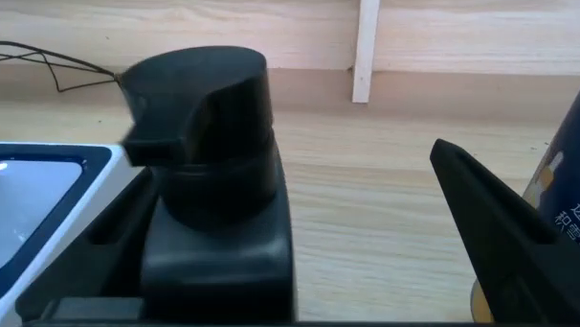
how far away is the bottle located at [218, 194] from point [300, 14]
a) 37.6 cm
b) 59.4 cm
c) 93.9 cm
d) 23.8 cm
a
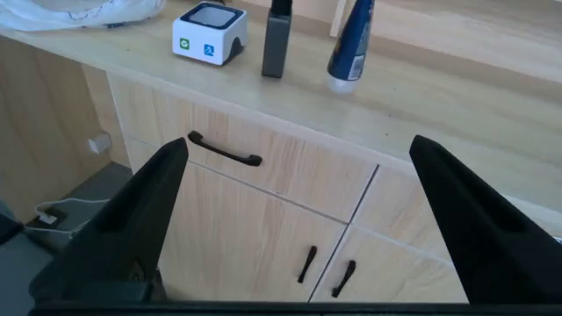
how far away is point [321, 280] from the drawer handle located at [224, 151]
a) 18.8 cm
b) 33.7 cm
b
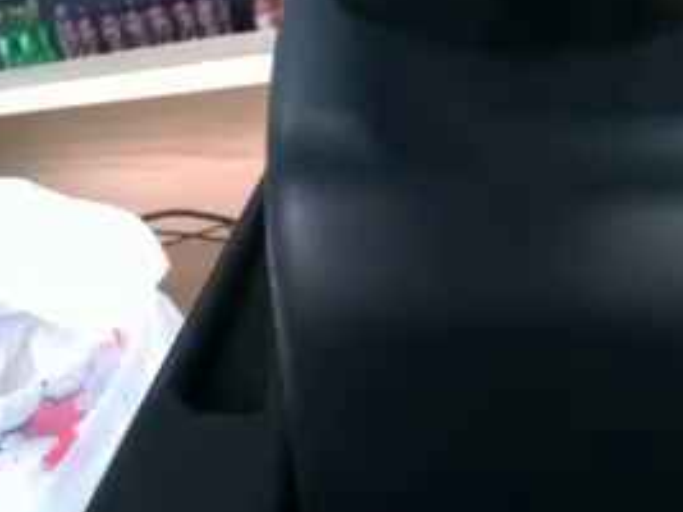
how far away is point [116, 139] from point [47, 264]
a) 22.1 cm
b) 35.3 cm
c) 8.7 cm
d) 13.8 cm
a
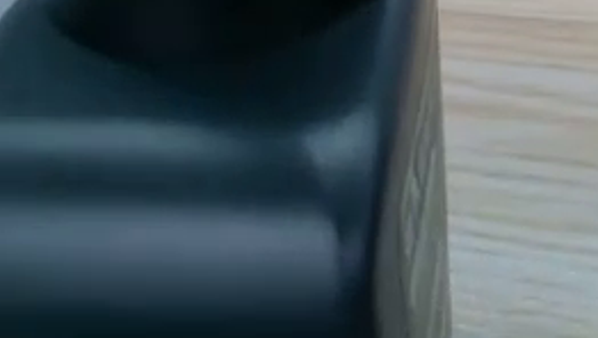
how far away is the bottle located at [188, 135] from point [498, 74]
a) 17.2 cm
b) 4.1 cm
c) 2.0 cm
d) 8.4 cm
a
